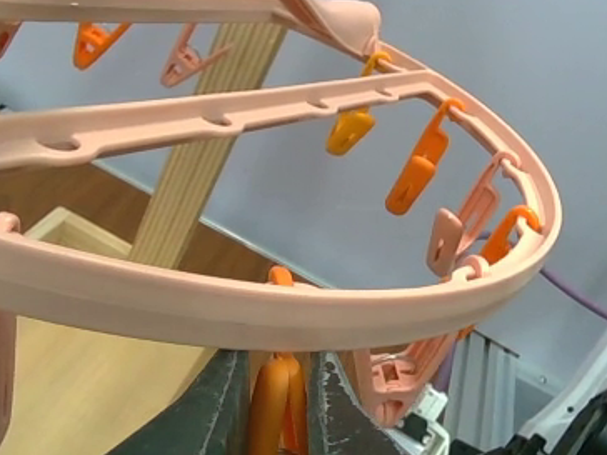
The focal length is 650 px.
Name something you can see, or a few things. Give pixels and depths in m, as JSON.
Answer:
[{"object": "orange clip", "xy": [262, 454], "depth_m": 0.133}]

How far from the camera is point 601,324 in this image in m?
0.815

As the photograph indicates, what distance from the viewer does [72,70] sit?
85.2 cm

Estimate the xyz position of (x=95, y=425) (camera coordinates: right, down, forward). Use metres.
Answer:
(-0.184, 0.176, 0.570)

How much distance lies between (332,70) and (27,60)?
41.5 cm

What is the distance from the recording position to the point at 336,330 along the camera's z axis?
137 millimetres

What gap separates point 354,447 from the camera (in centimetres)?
8.5

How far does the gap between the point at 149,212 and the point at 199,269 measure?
0.178 meters

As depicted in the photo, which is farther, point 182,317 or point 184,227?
point 184,227

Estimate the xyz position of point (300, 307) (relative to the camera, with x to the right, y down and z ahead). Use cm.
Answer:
(0.0, 1.6, 13.2)

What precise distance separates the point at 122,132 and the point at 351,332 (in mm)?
83

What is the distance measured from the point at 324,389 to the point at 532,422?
0.538 metres

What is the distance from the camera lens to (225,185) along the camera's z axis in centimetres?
87.2

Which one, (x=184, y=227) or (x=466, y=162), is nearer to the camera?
(x=184, y=227)

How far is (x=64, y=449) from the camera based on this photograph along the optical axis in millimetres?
544

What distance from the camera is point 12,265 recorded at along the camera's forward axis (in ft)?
0.396

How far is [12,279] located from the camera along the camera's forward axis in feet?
0.398
